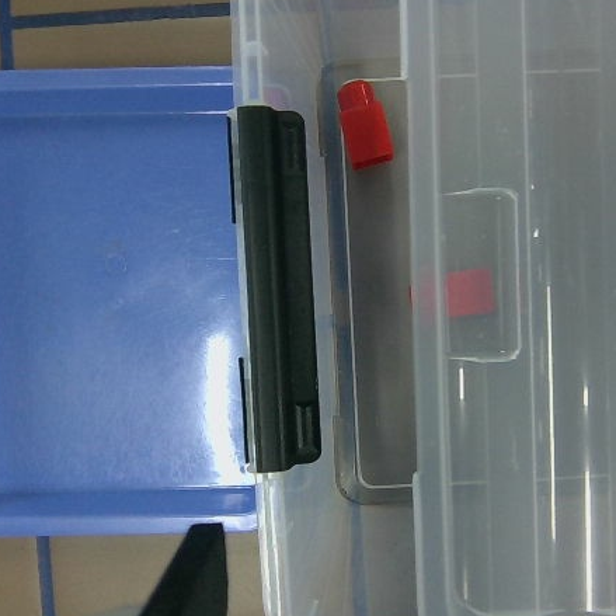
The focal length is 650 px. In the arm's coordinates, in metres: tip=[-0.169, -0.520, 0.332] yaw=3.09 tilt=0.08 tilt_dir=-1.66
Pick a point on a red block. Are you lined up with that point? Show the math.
Red block: pixel (364, 122)
Spot straight below the gripper: (393, 360)
Error right in the image ≈ -0.021 m
Error up in the image ≈ 0.170 m
Image right, in the arm's axes = (cos(yaw), sin(yaw)) = (cos(3.09), sin(3.09)) = (-0.999, 0.052)
Image up, in the arm's axes = (-sin(yaw), cos(yaw)) = (-0.052, -0.999)
Move = error right · image right + error up · image up = -0.021 · (-0.999, 0.052) + 0.170 · (-0.052, -0.999) = (0.012, -0.171) m
New position = tip + move = (-0.169, -0.520) + (0.012, -0.171) = (-0.157, -0.691) m
Distance to move = √(0.012² + (-0.171)²) = 0.171 m
Lined up (within 0.02 m)? 0.171 ≥ 0.02, so no
